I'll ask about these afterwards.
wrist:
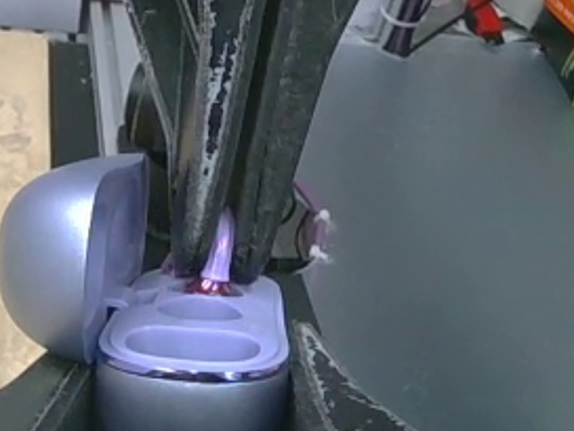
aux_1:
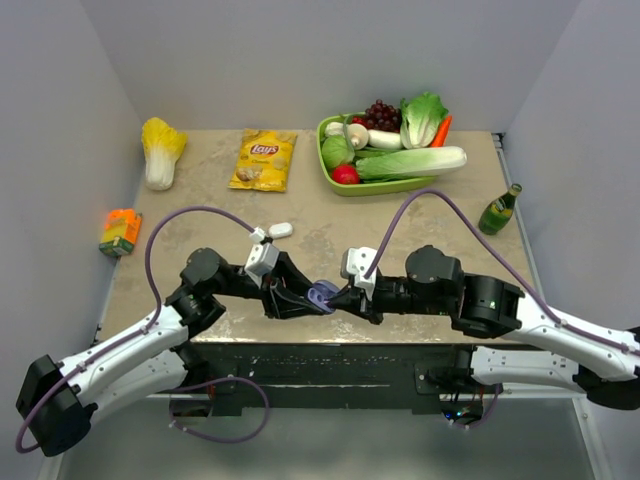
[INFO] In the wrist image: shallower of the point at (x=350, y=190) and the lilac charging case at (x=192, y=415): The lilac charging case at (x=192, y=415).
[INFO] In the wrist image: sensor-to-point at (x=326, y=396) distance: 10 centimeters.
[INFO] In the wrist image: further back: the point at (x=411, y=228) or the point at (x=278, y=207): The point at (x=411, y=228).
